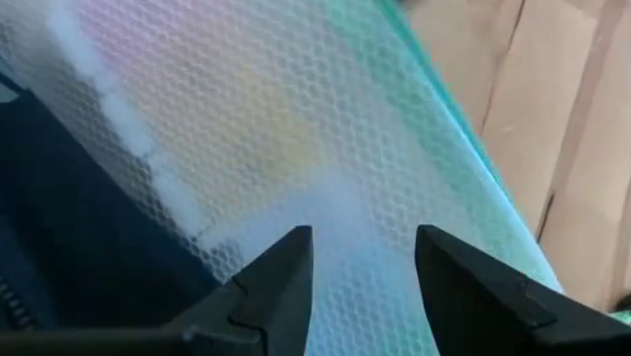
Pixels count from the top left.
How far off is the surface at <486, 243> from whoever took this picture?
around 15.2 centimeters
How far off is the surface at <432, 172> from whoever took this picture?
around 15.3 centimeters
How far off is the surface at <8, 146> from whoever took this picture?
around 14.9 centimeters
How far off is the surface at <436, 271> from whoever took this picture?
around 9.1 centimeters
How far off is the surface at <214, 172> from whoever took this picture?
around 15.9 centimeters
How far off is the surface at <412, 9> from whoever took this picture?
around 20.7 centimeters
